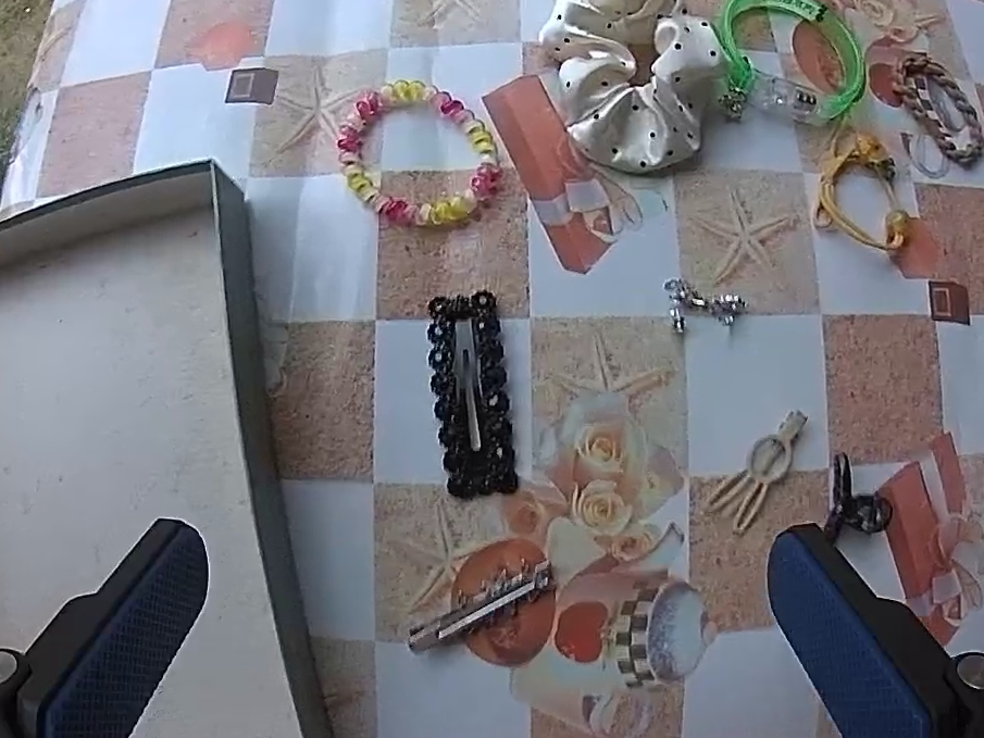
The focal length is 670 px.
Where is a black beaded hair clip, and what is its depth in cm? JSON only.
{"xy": [466, 352], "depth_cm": 26.6}
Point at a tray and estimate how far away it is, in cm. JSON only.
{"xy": [74, 352], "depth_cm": 27.0}
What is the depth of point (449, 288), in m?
0.276
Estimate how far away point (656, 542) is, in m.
0.253
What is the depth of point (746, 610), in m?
0.246
